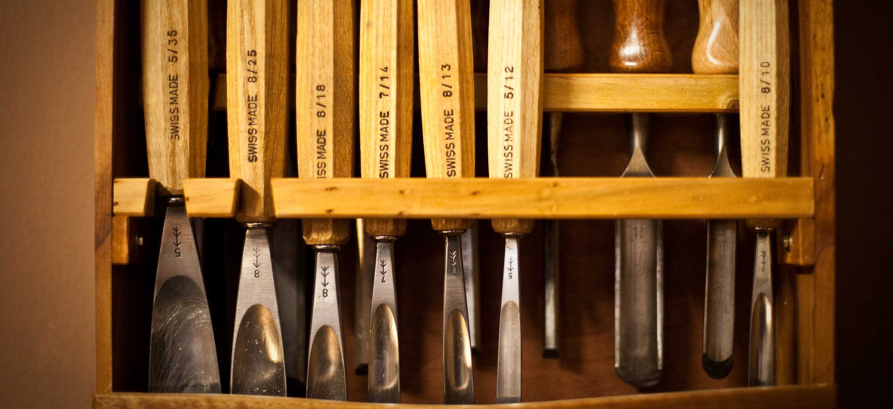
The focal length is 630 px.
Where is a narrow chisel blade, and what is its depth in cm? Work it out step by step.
Position in the image: (181, 315)
Edges: (176, 197), (185, 392)
Apparent size = √((185 - 176)² + (392 - 197)²) = 195 px
Real size ≈ 9.2 cm
Depth = focal length × real size / apparent size = 630 × 9.2 / 195 = 29.7 cm
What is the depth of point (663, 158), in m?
0.348
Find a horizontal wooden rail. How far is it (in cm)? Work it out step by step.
Position in the image: (606, 91)
Edges: (217, 95), (735, 91)
Apparent size = √((735 - 217)² + (95 - 91)²) = 518 px
Real size ≈ 25.2 cm
Depth = focal length × real size / apparent size = 630 × 25.2 / 518 = 30.6 cm
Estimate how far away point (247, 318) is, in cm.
29.5
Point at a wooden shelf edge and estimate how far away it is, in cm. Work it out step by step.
Position in the image: (553, 200)
Edges: (276, 195), (812, 200)
Apparent size = √((812 - 276)² + (200 - 195)²) = 536 px
Real size ≈ 24.0 cm
Depth = focal length × real size / apparent size = 630 × 24.0 / 536 = 28.2 cm
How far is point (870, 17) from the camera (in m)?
0.352
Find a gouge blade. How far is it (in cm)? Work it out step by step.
Position in the image: (638, 280)
Edges: (638, 113), (638, 384)
Apparent size = 384 - 113 = 271 px
Real size ≈ 13.9 cm
Depth = focal length × real size / apparent size = 630 × 13.9 / 271 = 32.3 cm
